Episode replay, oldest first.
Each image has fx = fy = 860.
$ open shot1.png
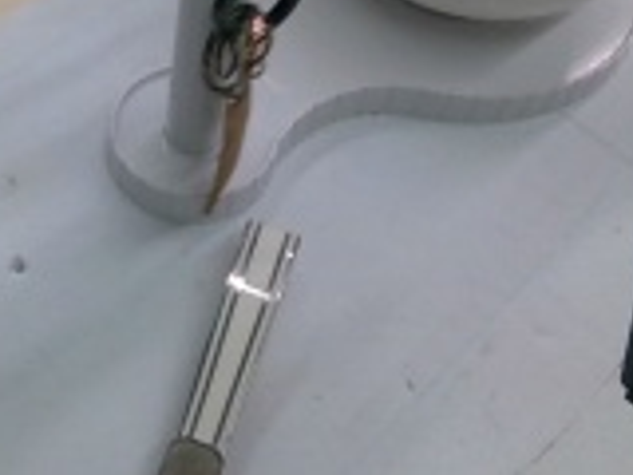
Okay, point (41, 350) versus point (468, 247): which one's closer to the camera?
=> Point (41, 350).
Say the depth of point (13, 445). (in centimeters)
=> 23.8 cm.
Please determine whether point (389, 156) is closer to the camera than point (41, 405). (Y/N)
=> N.
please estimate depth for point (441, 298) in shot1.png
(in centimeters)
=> 29.3 cm.
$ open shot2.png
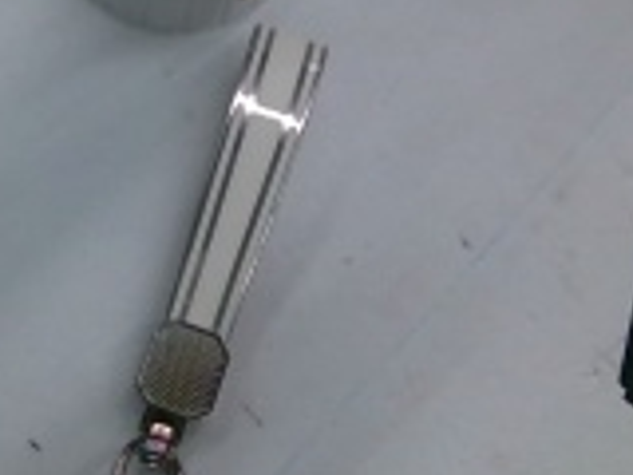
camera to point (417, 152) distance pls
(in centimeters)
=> 21.5 cm.
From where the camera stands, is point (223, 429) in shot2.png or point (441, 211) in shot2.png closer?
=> Point (223, 429) in shot2.png.
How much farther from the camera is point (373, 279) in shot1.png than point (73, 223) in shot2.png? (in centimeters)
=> 10.8 cm.
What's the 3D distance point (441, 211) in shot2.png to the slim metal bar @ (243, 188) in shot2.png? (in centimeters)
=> 5.0 cm.
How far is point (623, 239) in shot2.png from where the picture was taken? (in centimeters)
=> 22.1 cm.
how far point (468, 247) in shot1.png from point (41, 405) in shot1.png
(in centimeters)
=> 15.0 cm.
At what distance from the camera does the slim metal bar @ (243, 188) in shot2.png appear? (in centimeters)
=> 18.8 cm.
